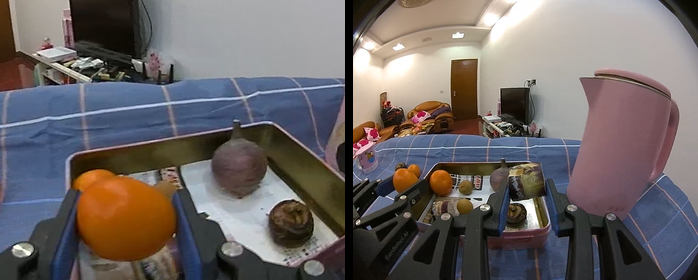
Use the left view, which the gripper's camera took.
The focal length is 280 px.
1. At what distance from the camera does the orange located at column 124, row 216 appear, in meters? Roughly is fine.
Close to 0.09 m.
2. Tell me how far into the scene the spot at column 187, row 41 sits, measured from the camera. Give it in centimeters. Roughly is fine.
It's 138 cm away.
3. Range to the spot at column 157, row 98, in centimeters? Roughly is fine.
It's 29 cm away.
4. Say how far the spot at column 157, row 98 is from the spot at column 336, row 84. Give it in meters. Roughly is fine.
About 0.27 m apart.
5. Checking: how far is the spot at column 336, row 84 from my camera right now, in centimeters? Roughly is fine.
Around 35 cm.
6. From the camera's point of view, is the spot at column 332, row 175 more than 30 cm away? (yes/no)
no
